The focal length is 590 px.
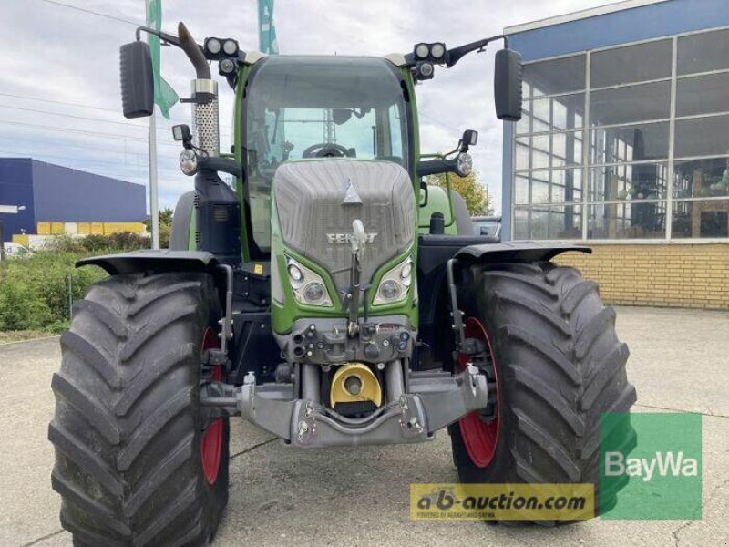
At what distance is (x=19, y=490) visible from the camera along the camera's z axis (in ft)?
11.3

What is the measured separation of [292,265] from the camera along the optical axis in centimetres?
278

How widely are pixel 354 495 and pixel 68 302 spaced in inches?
325

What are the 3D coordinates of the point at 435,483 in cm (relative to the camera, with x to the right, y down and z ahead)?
(41, 121, 338)

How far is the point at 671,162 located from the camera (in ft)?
36.3

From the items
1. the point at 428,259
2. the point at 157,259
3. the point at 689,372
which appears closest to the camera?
the point at 157,259

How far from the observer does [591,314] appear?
2.70 metres

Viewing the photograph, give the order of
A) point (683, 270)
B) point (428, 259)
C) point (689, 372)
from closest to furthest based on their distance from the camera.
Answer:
point (428, 259) → point (689, 372) → point (683, 270)

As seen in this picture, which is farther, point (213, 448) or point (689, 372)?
point (689, 372)

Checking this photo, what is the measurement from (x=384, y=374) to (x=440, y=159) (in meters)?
1.91

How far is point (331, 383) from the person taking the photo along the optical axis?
8.86ft

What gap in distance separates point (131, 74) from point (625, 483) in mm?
3258

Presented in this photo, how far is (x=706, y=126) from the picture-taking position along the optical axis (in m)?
10.8

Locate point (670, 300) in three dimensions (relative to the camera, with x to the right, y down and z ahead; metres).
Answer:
(5.74, 0.50, 10.99)

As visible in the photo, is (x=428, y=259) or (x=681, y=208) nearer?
(x=428, y=259)

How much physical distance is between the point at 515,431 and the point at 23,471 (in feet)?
10.3

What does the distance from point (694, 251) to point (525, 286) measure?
9533 mm

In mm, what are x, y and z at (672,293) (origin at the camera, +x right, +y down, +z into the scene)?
(5755, 366, 10930)

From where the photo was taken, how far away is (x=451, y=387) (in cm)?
276

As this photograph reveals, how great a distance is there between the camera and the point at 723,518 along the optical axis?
2930mm

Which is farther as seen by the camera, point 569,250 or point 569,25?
point 569,25

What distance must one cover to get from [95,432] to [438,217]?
2836mm

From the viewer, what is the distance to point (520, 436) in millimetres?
2559
